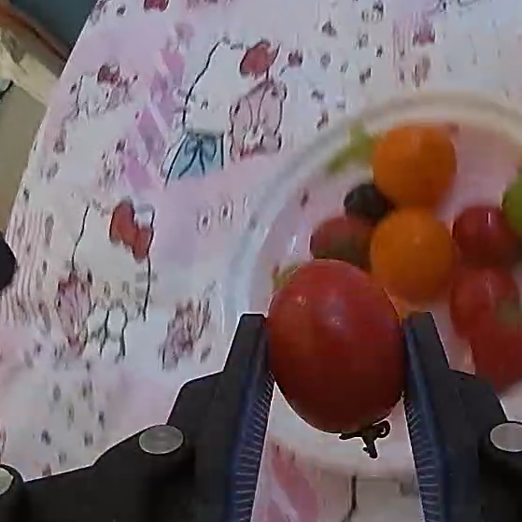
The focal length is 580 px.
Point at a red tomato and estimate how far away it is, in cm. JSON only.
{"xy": [331, 324], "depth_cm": 11.3}
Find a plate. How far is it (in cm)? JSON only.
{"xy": [497, 139], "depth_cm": 28.4}
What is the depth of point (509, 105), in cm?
27.8
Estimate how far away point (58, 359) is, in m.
0.375
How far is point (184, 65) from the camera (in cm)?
45.5
